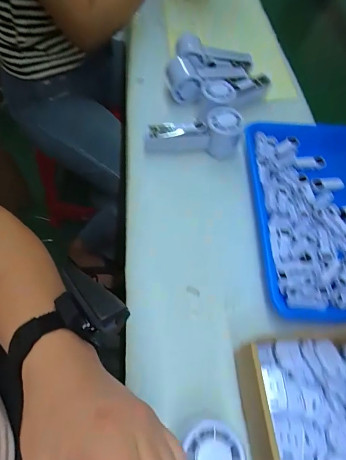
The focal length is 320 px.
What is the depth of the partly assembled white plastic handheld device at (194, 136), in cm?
49.7
